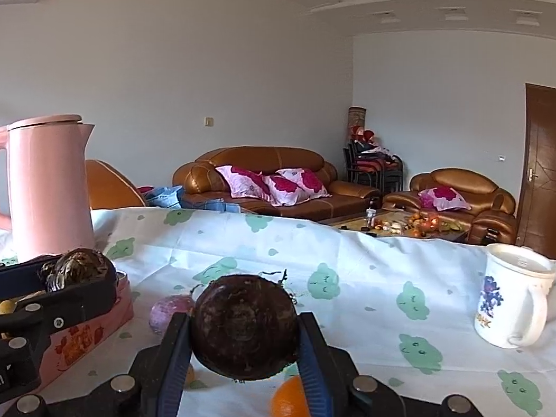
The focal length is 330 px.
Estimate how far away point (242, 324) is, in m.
0.108
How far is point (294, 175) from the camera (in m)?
3.130
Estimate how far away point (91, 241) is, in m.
0.486
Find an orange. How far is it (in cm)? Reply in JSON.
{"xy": [289, 410], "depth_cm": 18.5}
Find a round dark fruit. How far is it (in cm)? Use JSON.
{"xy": [244, 334], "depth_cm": 10.7}
